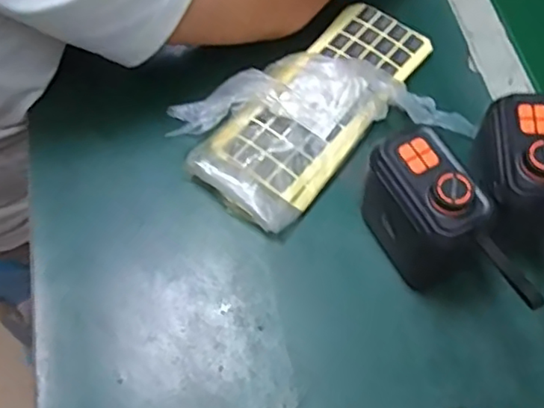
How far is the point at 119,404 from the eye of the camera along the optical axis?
1.347ft

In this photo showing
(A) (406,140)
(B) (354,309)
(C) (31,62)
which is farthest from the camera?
(C) (31,62)

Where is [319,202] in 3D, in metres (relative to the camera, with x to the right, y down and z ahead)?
(0.038, -0.001, 0.475)

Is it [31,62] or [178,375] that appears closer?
[178,375]

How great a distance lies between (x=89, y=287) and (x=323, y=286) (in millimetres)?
172

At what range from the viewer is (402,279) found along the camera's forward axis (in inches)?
17.60

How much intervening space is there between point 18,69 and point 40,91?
0.109 feet

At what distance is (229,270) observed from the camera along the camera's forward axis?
1.476 feet

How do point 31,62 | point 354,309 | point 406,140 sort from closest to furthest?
point 406,140
point 354,309
point 31,62

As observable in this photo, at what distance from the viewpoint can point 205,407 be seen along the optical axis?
1.338ft

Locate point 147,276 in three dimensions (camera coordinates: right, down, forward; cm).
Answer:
(-9.2, 5.3, 44.5)

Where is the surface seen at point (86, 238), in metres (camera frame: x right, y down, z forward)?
(-0.140, 0.026, 0.452)

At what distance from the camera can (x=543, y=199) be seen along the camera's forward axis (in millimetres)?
374

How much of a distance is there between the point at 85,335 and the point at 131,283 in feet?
0.155

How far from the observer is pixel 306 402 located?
407mm

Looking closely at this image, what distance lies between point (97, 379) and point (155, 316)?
58 millimetres

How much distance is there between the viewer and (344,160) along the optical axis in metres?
0.485

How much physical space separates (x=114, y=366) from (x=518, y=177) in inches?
11.86

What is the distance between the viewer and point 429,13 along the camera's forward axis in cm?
54.9

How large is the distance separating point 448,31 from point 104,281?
36.9 cm

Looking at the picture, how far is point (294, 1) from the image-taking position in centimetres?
51.8

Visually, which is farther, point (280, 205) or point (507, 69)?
point (507, 69)
